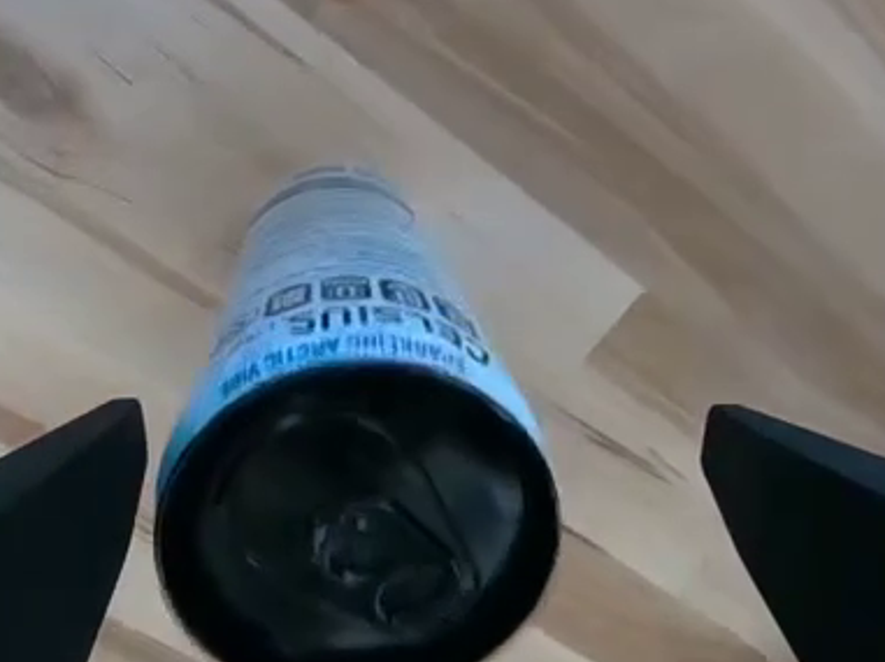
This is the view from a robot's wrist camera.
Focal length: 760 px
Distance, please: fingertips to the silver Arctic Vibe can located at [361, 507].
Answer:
The silver Arctic Vibe can located at [361, 507] is 1.8 centimetres away.
